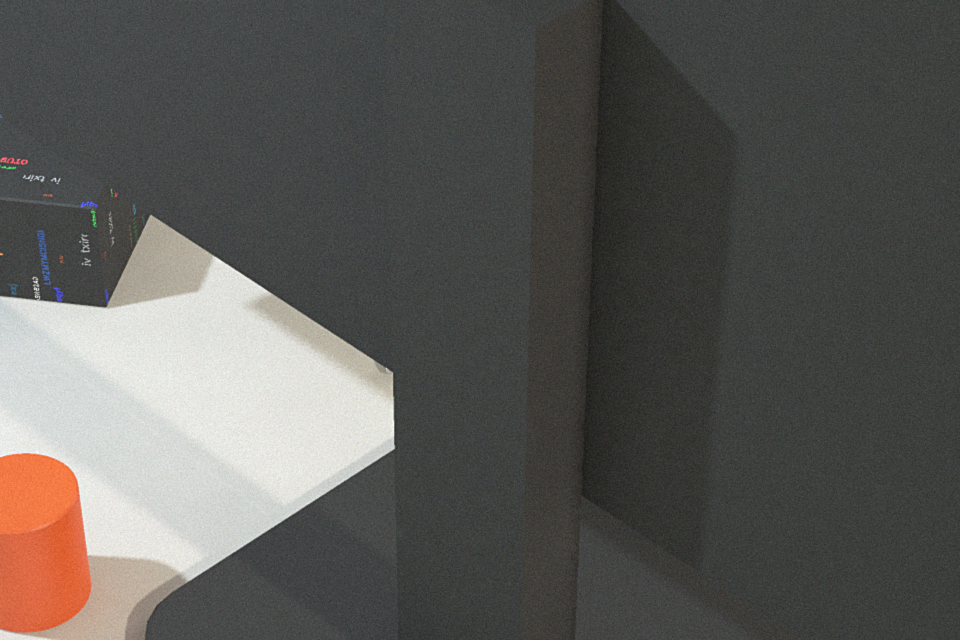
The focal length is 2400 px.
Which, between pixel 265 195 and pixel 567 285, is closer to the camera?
pixel 567 285

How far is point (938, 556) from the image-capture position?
618 mm

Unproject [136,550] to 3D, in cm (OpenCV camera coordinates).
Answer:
(-12.2, 8.2, 85.3)

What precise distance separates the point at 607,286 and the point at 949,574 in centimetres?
12.4

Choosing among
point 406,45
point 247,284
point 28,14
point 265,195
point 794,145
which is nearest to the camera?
point 794,145

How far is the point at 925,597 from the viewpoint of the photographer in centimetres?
62.9

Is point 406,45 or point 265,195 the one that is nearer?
point 406,45

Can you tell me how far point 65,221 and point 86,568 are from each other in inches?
6.67

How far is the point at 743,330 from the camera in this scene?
63.4cm

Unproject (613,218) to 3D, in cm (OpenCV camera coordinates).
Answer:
(3.6, -2.8, 65.2)

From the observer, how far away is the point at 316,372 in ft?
3.056

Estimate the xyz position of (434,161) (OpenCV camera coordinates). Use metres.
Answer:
(-0.012, -0.043, 0.653)

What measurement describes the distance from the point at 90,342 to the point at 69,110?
0.435 feet

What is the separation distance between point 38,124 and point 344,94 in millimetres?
188

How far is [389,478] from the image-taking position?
869 mm

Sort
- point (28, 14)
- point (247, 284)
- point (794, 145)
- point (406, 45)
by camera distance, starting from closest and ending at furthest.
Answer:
point (794, 145) → point (406, 45) → point (28, 14) → point (247, 284)

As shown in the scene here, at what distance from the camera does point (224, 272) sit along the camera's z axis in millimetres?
982

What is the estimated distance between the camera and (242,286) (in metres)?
0.974

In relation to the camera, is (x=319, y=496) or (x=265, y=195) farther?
(x=319, y=496)

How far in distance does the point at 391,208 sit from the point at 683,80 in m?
0.109

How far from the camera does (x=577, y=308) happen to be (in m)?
0.670

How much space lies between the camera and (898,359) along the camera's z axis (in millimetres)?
596

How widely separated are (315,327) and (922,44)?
0.447m
